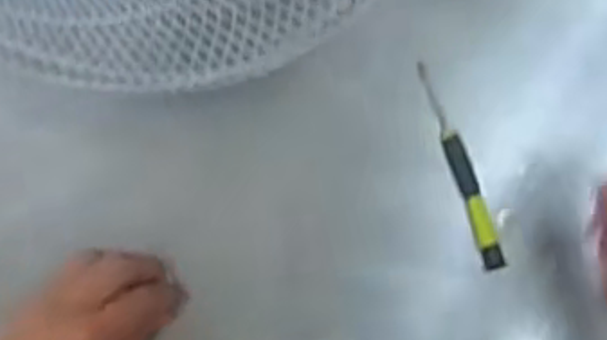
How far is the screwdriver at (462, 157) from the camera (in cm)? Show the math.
Opposite edges: (424, 64), (497, 270)
True size across the view ≈ 14.3 cm
Apparent size = √((497 − 424)² + (270 − 64)²) = 219 px
Focal length ≈ 1070 px
Depth = focal length × true size / apparent size = 1070 × 14.3 / 219 = 69.9 cm
